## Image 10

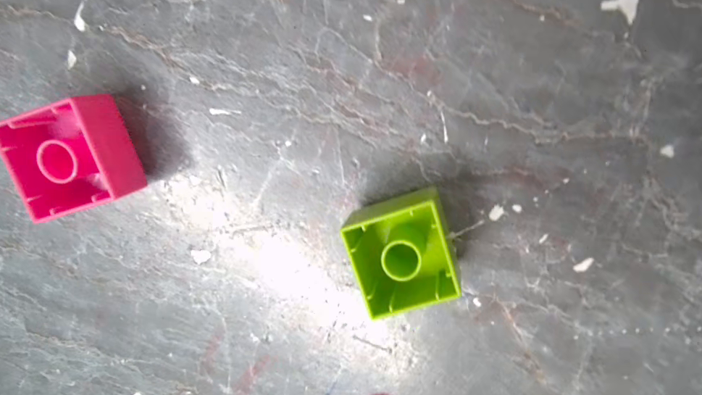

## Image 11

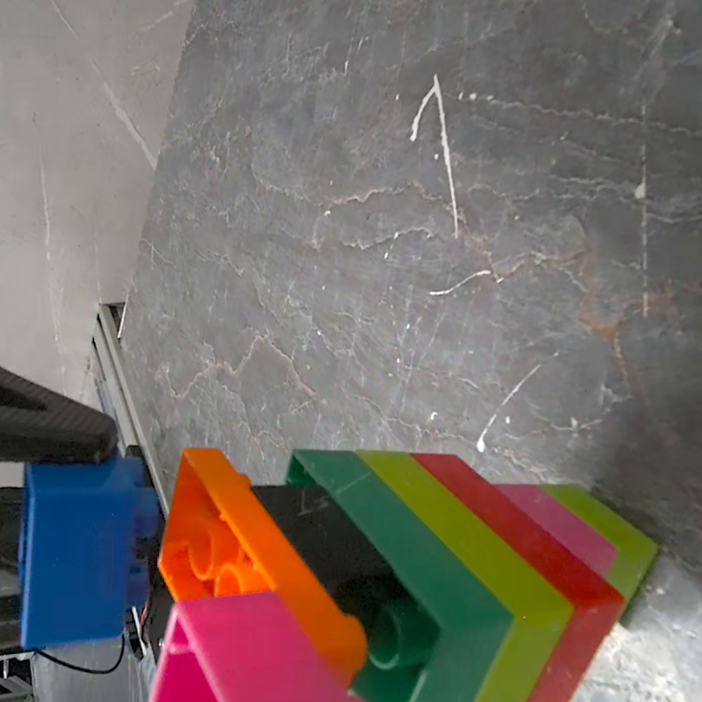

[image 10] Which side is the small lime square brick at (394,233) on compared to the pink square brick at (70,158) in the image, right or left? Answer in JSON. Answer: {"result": "right"}
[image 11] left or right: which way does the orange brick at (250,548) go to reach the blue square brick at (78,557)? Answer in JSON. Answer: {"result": "left"}
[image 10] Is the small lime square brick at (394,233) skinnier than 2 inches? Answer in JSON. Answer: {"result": true}
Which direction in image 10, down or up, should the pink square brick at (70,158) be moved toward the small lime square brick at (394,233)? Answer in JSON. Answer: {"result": "down"}
